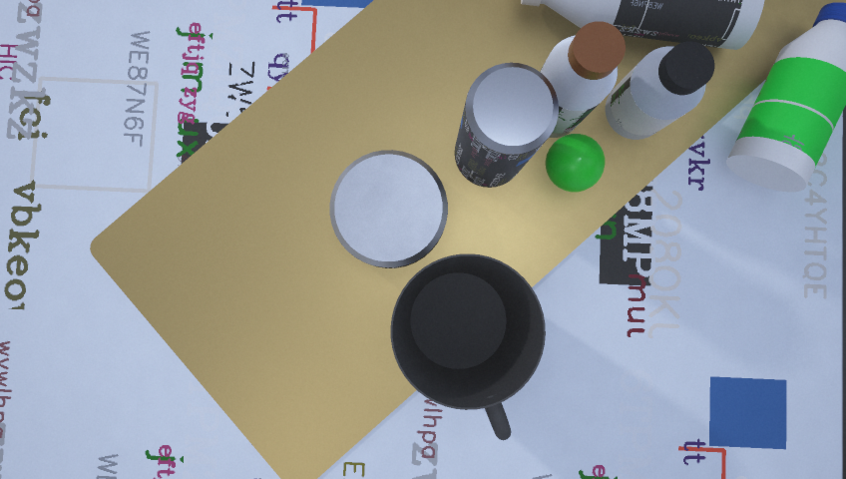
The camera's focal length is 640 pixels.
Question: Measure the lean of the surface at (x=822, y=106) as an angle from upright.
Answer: About 81 deg.

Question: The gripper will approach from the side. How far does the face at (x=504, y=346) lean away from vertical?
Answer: About 8 deg.

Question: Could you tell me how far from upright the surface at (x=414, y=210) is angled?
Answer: About 90 deg.

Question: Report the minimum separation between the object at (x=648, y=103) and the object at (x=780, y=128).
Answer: About 4.8 cm.

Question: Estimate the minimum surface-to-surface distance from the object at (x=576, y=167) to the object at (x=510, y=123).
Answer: About 1.4 cm.

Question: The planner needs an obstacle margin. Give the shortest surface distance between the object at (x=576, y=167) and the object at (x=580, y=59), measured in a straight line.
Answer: About 0.4 cm.

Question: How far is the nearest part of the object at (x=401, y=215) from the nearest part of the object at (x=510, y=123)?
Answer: About 1.9 cm.

